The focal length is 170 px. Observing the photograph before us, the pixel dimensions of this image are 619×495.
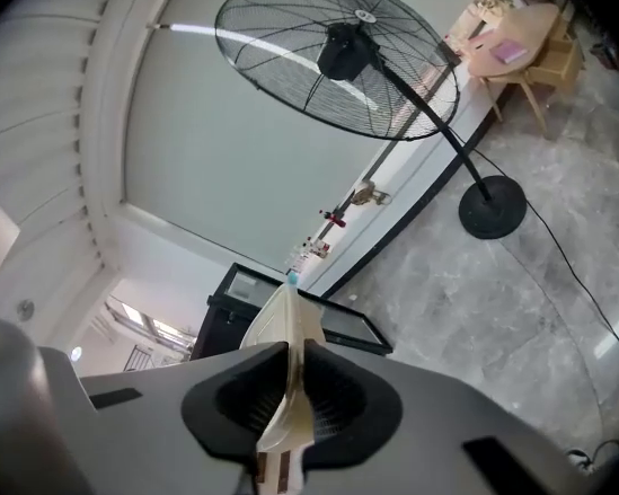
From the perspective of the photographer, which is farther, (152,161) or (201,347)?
(152,161)

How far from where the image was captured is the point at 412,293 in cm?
107.7

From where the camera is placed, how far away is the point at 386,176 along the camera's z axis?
1.238m

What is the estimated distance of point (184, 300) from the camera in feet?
7.125

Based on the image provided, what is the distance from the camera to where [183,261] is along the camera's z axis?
167.6 centimetres

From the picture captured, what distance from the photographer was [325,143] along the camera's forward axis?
50.32 inches

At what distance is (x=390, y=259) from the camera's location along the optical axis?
55.53 inches

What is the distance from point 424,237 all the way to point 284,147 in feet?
4.279

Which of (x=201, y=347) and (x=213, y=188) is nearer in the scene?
(x=201, y=347)

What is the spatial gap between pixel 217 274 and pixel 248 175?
1162 mm

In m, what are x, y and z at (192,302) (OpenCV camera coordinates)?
(-1.793, 0.840, 2.187)

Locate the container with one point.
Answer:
(275, 319)

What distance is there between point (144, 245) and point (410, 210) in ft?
9.369

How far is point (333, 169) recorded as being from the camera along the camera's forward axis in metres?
1.403

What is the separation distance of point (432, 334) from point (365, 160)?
136.8 centimetres

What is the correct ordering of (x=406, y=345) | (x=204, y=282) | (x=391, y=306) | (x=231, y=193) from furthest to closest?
(x=204, y=282)
(x=231, y=193)
(x=391, y=306)
(x=406, y=345)

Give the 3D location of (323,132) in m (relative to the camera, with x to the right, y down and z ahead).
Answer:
(0.120, -0.915, 1.227)

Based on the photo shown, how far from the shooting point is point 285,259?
197.8cm
